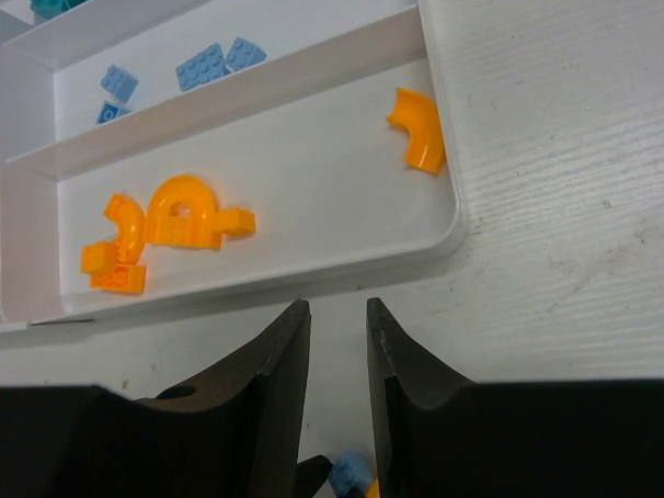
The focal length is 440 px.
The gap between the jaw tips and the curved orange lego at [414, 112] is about 10 centimeters.
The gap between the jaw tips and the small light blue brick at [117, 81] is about 22 centimeters.
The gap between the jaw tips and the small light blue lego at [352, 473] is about 9 centimeters.
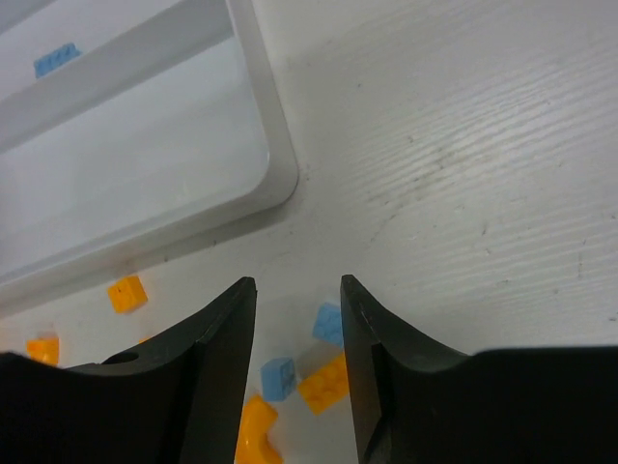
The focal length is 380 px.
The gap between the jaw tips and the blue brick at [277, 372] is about 5 centimeters.
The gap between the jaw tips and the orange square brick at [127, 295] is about 11 centimeters.
